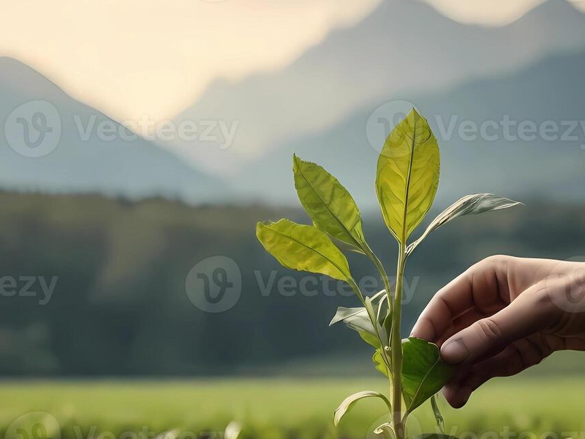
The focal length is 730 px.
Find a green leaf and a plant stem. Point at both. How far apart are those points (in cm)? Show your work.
Green leaf: at (407, 175), depth: about 47.3 cm
Plant stem: at (397, 376), depth: about 47.6 cm
Difference in the image plane: about 13.0 cm
Depth difference = 47.6 - 47.3 = 0.3 cm
Straight-line distance = sqrt(difference in the image plane^2 + depth difference^2) = sqrt(13.0^2 + 0.3^2) = 13.0 cm
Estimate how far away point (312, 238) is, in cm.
49.0
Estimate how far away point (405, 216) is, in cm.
48.8
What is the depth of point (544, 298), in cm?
52.0
